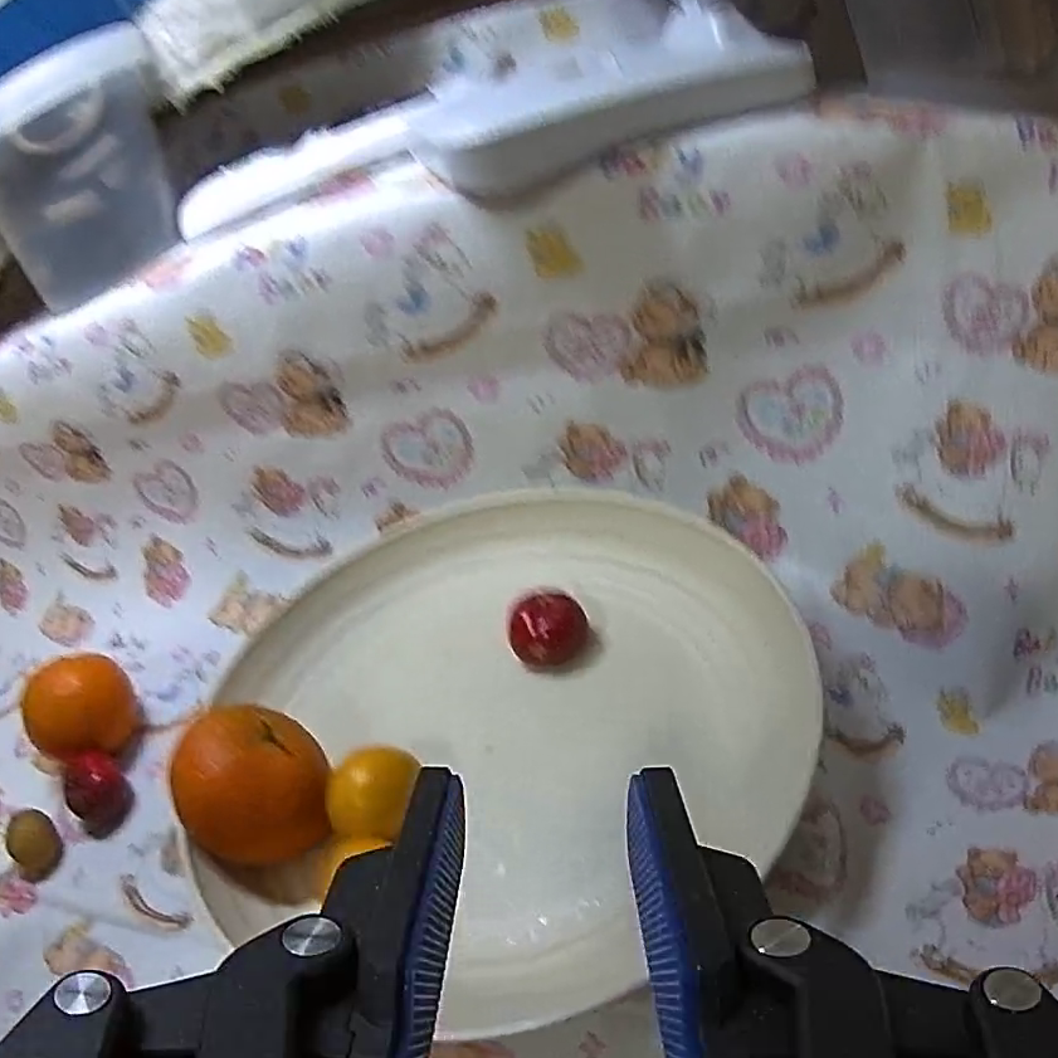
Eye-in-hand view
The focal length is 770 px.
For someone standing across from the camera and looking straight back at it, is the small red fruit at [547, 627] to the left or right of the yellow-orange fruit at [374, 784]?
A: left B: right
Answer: A
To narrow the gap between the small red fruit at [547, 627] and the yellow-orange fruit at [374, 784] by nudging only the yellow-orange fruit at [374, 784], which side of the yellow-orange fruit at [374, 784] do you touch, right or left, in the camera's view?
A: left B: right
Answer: A
